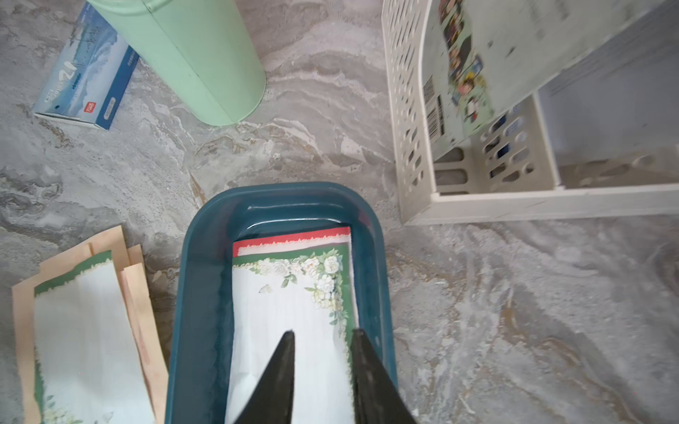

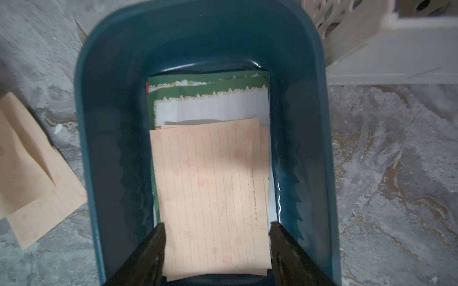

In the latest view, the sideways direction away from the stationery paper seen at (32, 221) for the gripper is right.
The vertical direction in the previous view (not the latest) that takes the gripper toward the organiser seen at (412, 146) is up.
